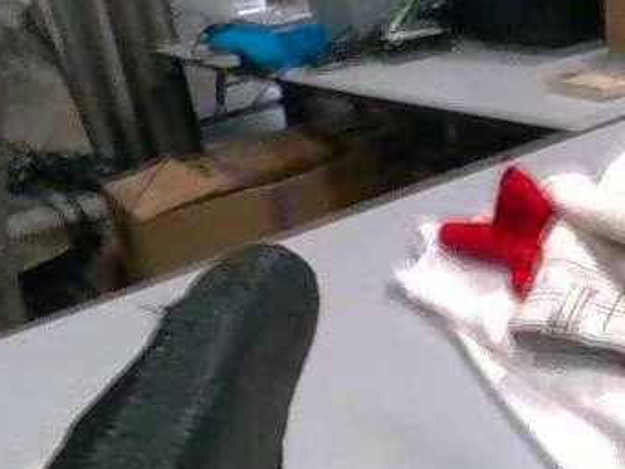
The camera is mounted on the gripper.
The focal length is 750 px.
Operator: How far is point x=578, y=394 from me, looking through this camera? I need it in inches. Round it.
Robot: Its depth is about 15 in.
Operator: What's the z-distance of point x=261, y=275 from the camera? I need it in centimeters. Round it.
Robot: Around 9 cm.
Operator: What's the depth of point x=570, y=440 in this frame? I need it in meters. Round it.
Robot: Somewhere near 0.34 m.
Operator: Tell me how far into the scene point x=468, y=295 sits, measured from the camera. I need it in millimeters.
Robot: 475 mm, roughly.
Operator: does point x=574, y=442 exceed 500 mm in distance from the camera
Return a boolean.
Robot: false
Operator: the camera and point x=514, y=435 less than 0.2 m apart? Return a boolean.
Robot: false
